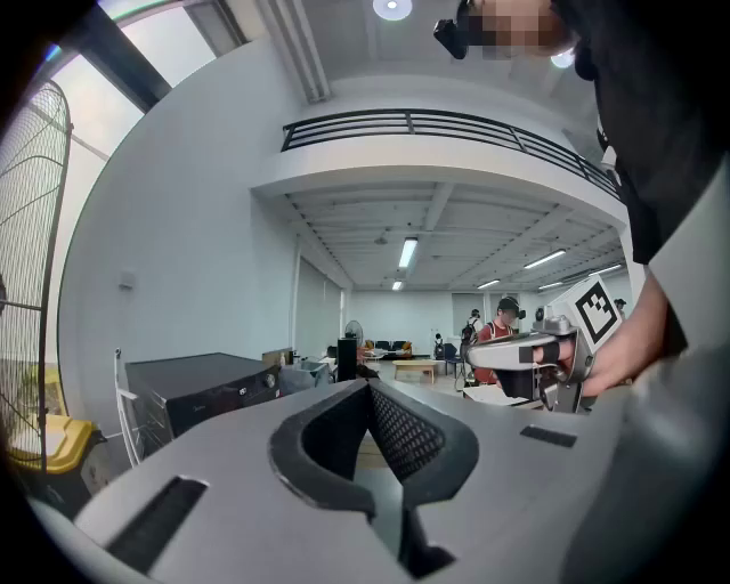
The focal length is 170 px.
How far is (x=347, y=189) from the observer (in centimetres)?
191.5

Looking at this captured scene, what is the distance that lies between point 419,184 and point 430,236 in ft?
4.186

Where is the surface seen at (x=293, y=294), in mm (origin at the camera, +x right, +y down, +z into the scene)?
(-1020, 6, 2443)

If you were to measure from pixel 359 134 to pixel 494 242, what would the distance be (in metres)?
3.136

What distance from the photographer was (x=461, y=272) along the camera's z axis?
4.718m

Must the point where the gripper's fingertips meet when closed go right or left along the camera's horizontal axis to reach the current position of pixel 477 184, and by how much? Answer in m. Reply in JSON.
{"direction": "right", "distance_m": 1.122}

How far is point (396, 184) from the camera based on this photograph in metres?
1.794

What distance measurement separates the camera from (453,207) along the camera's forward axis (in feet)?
6.916

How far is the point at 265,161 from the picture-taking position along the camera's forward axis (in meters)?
1.487

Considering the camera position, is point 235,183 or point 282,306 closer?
point 235,183

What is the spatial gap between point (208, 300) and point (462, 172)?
2420mm

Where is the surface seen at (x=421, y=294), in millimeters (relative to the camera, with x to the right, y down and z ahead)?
(1828, 13, 5200)

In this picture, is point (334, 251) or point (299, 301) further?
point (334, 251)

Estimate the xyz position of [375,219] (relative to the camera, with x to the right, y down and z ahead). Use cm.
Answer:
(20.1, -115.5, 252.0)

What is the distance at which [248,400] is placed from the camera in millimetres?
585

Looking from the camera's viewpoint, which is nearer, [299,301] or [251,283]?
[251,283]

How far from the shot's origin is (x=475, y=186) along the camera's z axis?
168.4 cm

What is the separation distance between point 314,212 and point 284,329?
1733mm

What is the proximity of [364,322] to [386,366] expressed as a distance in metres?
1.500

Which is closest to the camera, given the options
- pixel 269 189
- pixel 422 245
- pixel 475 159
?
pixel 475 159

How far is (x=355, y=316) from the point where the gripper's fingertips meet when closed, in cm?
532.8

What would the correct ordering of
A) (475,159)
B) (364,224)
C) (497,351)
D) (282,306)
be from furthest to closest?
1. (364,224)
2. (282,306)
3. (475,159)
4. (497,351)

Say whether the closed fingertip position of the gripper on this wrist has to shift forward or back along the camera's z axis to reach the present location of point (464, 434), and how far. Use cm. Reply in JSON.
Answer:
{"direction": "back", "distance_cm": 6.0}

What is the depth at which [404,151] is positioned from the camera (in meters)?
1.273

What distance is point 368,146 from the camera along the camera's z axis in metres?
1.322

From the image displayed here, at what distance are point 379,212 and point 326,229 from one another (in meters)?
0.998

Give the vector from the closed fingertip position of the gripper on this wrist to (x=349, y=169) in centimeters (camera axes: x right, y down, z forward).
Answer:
(-12.5, -116.7, 122.1)
